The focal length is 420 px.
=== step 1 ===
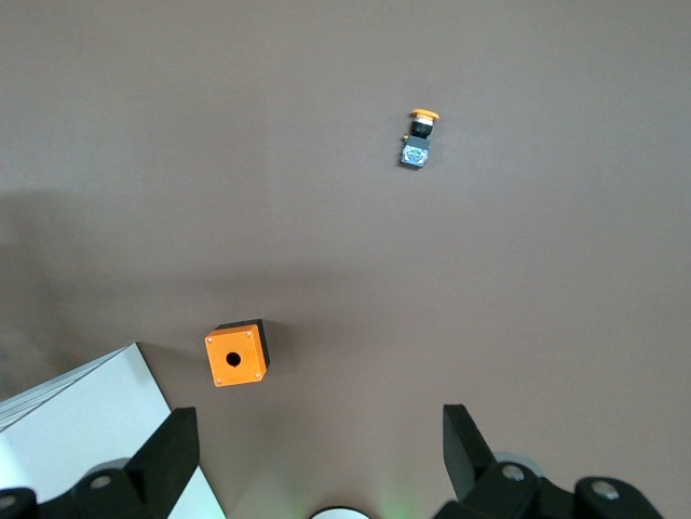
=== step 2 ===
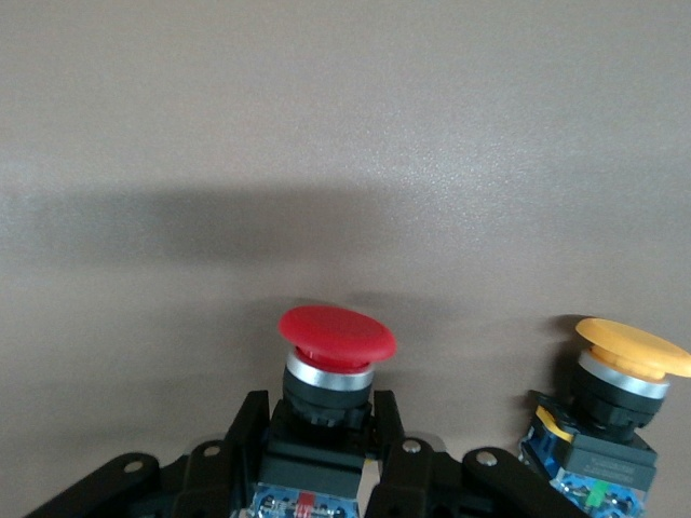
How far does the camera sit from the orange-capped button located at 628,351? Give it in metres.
About 0.142 m from the camera.
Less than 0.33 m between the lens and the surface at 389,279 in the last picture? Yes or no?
Yes
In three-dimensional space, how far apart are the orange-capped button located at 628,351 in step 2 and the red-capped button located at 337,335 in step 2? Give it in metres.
Looks like 0.101 m.
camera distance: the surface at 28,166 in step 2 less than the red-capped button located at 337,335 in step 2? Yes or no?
No
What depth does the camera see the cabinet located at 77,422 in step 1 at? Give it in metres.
The camera is 0.489 m from the cabinet located at 77,422 in step 1.
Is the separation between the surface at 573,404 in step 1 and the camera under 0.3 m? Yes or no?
No
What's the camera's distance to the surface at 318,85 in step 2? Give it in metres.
Depth: 0.152 m.
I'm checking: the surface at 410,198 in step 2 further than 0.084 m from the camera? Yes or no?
Yes
